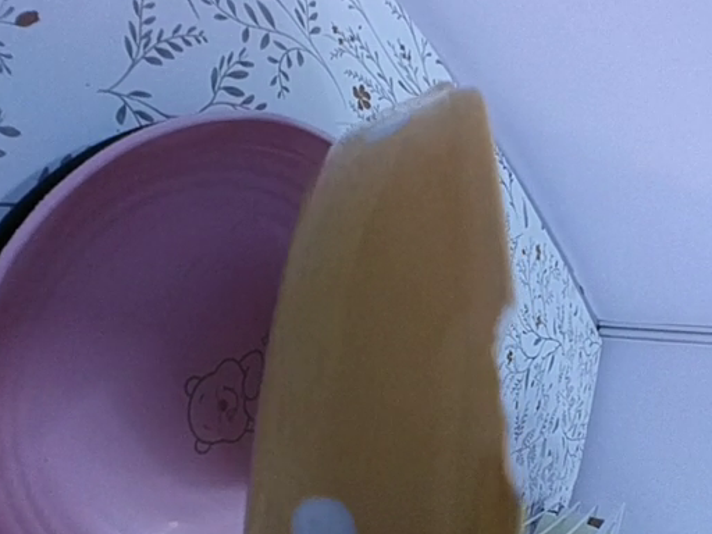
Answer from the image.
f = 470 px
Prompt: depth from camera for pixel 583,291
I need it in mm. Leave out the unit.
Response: 727

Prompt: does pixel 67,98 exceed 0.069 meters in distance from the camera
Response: yes

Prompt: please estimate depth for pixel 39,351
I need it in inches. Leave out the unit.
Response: 4.1

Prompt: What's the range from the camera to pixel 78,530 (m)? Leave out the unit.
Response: 0.112

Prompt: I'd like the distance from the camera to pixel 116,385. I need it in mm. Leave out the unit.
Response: 127

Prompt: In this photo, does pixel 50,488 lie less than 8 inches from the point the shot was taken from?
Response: yes

